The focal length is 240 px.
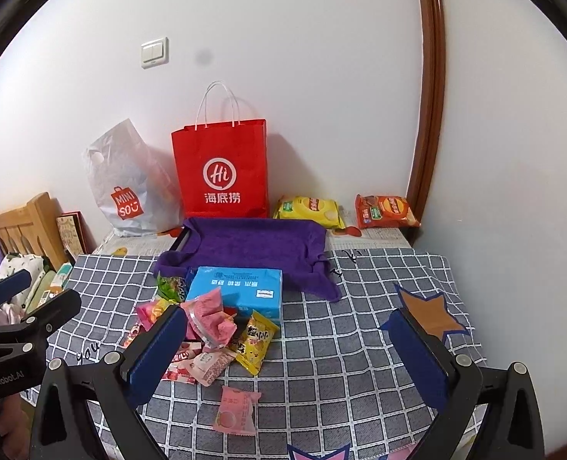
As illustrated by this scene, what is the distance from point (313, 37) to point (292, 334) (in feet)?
2.278

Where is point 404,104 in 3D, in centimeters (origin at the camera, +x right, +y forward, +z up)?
(35.1, 56.0, 37.2)

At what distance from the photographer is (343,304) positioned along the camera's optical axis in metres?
0.405

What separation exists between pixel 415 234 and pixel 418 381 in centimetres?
77.5

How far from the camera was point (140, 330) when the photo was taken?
32.1cm

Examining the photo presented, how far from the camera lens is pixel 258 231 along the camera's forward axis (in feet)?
1.975

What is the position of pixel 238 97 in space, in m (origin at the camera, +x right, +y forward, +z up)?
(-0.120, 0.558, 0.356)

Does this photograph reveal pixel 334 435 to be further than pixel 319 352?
No

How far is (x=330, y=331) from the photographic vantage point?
0.361 meters

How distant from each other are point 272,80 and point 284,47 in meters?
0.103

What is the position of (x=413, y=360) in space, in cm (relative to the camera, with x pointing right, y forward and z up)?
(5.1, 7.3, -5.1)

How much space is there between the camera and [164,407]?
0.232 meters

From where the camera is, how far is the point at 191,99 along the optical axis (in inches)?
21.63

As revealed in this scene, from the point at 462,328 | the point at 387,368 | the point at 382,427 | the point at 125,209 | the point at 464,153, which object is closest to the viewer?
the point at 382,427

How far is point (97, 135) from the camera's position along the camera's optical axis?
565 mm

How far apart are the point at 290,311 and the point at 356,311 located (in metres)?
0.119

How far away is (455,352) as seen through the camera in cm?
28.7

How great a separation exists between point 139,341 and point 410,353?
107mm

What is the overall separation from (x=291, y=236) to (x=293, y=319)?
0.783 ft

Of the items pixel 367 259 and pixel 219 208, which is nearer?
pixel 367 259

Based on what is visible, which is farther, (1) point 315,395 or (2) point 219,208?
(2) point 219,208

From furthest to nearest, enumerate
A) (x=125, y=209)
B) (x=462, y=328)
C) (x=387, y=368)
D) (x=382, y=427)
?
1. (x=125, y=209)
2. (x=462, y=328)
3. (x=387, y=368)
4. (x=382, y=427)

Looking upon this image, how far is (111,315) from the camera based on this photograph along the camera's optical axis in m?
0.358
